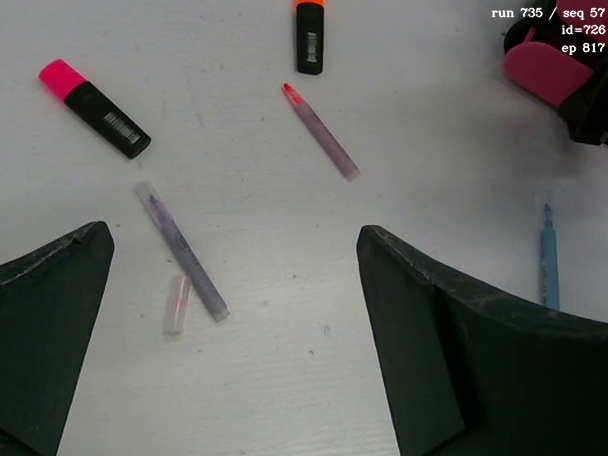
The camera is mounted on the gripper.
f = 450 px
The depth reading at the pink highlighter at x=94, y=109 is 0.360m.
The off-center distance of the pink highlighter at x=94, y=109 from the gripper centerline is 0.119m to the left.
